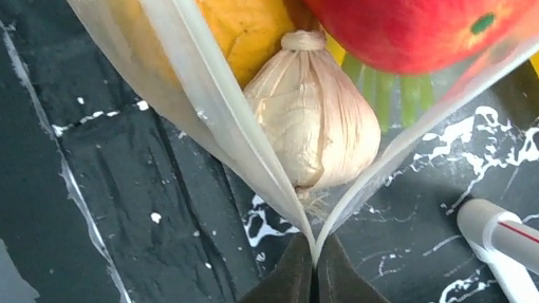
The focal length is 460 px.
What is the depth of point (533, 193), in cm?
39.1
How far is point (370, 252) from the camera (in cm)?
36.7
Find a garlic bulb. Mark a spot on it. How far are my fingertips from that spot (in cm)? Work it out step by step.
Where the fingertips would meet: pixel (315, 240), depth ≈ 14.9 cm
Garlic bulb: pixel (315, 117), depth ≈ 13.1 cm
Ahead = object depth - fingertip depth = 13.1 - 14.9 = -1.8 cm
Right of the fingertips ≈ 0.0 cm
Down from the fingertips ≈ -3.7 cm
Distance = sqrt(ahead^2 + right^2 + down^2) = sqrt((-1.8)^2 + 0.0^2 + (-3.7)^2) = 4.1 cm
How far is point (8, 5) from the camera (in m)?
0.27
